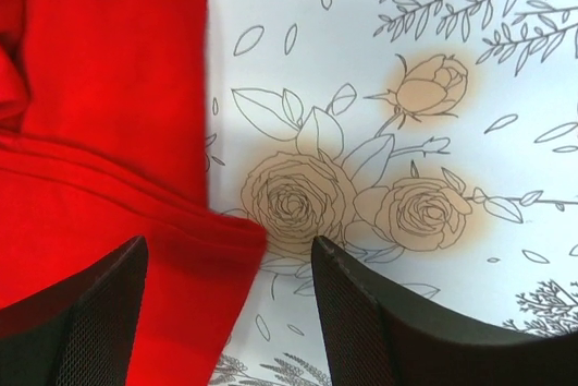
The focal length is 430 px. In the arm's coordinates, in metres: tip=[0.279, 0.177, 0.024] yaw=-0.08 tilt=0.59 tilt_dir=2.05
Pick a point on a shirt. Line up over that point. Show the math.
Shirt: pixel (48, 142)
Spot straight below the gripper: (236, 234)
Gap right in the image: about -0.068 m
Gap up in the image: about 0.032 m
Image right, in the arm's axes = (cos(yaw), sin(yaw)) = (cos(-0.08), sin(-0.08)) = (0.997, -0.080)
Image up, in the arm's axes = (-sin(yaw), cos(yaw)) = (0.080, 0.997)
Move = gap right * image right + gap up * image up = -0.068 * (0.997, -0.080) + 0.032 * (0.080, 0.997) = (-0.065, 0.037) m
Goal = tip + move = (0.279, 0.177) + (-0.065, 0.037) = (0.214, 0.214) m
Distance to move = sqrt((-0.065)^2 + 0.037^2) = 0.075 m
Lined up before moving (within 0.02 m)? 0.075 >= 0.02, so no
